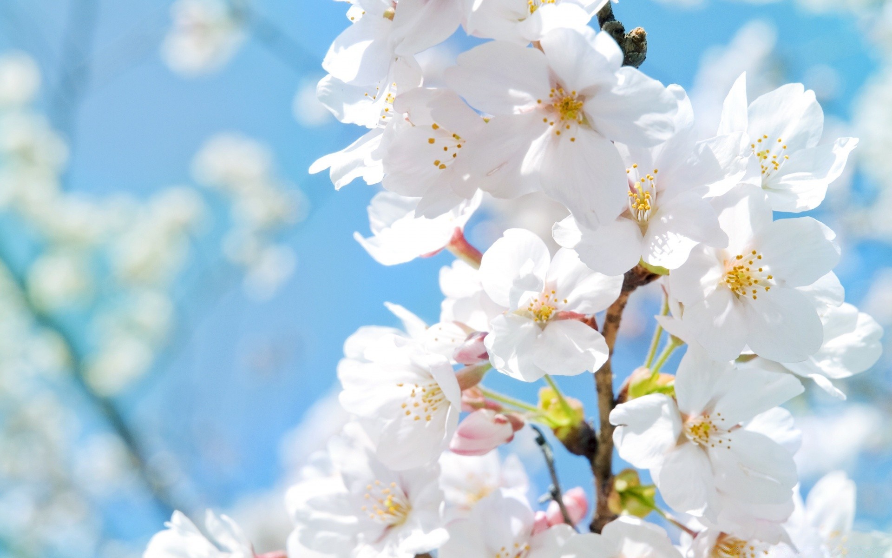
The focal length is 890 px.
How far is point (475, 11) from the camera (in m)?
0.128
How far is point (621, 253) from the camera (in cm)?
13.7
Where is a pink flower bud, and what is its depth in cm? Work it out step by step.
Pixel: (482, 433)
Edges: (449, 446), (510, 421)
Apparent size = √((510 - 449)² + (446 - 421)²) = 66 px
Actual size ≈ 1.2 cm
Distance = focal length × actual size / apparent size = 890 × 1.2 / 66 = 16.2 cm
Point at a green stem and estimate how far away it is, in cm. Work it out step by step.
Pixel: (657, 335)
Edges: (647, 367), (667, 296)
Apparent size = √((667 - 647)² + (367 - 296)²) = 74 px
Actual size ≈ 1.4 cm
Distance = focal length × actual size / apparent size = 890 × 1.4 / 74 = 16.8 cm
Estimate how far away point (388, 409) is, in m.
0.164
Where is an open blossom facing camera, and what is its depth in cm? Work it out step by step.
Pixel: (560, 118)
Edges: (448, 82), (667, 137)
Apparent size = √((667 - 448)² + (137 - 82)²) = 226 px
Actual size ≈ 3.4 cm
Distance = focal length × actual size / apparent size = 890 × 3.4 / 226 = 13.4 cm
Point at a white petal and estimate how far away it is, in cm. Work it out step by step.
Pixel: (501, 78)
Edges: (446, 75), (547, 79)
Apparent size = √((547 - 446)² + (79 - 75)²) = 101 px
Actual size ≈ 1.5 cm
Distance = focal length × actual size / apparent size = 890 × 1.5 / 101 = 13.2 cm
